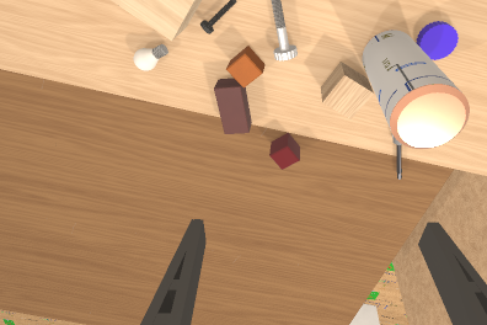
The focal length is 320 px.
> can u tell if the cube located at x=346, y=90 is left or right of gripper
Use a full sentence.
For alignment with the cube located at x=346, y=90, the direction of travel is right.
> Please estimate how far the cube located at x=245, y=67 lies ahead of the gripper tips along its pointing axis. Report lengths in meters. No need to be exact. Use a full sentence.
Along where the gripper points, the separation between its tips and the cube located at x=245, y=67 is 0.22 m.
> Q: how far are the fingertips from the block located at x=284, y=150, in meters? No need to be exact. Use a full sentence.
Distance from the claw tips to the block located at x=284, y=150 is estimated at 0.25 m.
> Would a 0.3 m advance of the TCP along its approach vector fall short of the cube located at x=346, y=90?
No.
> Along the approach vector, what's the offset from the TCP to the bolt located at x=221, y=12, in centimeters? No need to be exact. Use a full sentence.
Moving straight along its axis, the tool tip reaches the level of the bolt located at x=221, y=12 after 24 cm.
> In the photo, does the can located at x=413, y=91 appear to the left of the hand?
No.
